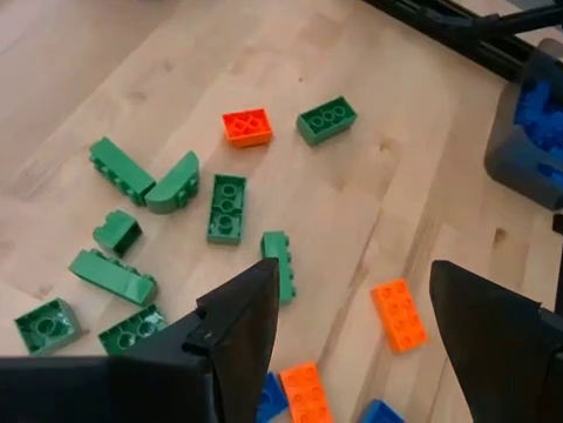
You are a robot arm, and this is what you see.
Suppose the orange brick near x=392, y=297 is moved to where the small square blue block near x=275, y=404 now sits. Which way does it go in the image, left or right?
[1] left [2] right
1
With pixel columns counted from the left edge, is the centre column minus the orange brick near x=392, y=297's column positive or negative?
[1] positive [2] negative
2
